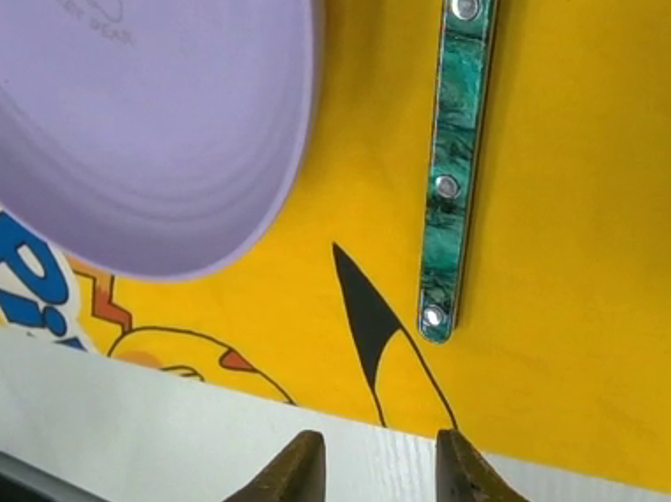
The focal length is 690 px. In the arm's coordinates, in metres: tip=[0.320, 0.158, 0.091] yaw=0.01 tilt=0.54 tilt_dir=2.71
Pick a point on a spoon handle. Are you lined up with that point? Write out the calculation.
Spoon handle: at (458, 129)
Spot straight below the gripper: (504, 278)
Error right in the picture ≈ -0.014 m
Error up in the picture ≈ 0.045 m
Picture right, in the arm's axes = (cos(yaw), sin(yaw)) = (cos(0.01), sin(0.01)) = (1.000, 0.010)
Picture up, in the arm's axes = (-sin(yaw), cos(yaw)) = (-0.010, 1.000)
Move = error right * picture right + error up * picture up = -0.014 * (1.000, 0.010) + 0.045 * (-0.010, 1.000) = (-0.014, 0.045) m
New position = tip + move = (0.320, 0.158) + (-0.014, 0.045) = (0.306, 0.203) m
Distance to move = sqrt((-0.014)^2 + 0.045^2) = 0.047 m
Lined up (within 0.02 m)? 0.047 >= 0.02, so no
